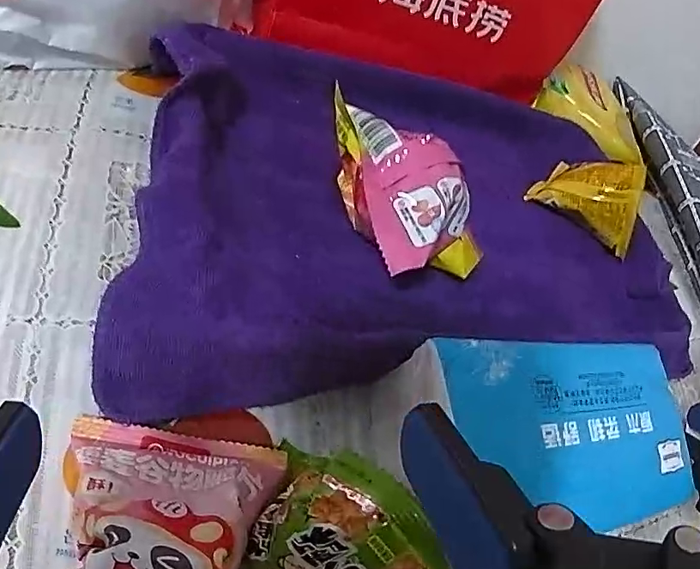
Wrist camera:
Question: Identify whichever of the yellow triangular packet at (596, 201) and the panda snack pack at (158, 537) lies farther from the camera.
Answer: yellow triangular packet

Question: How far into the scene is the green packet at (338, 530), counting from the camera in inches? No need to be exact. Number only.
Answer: 5

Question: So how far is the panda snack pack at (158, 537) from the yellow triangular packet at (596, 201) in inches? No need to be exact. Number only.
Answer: 13

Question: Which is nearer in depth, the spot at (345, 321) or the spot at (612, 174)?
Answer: spot at (345, 321)

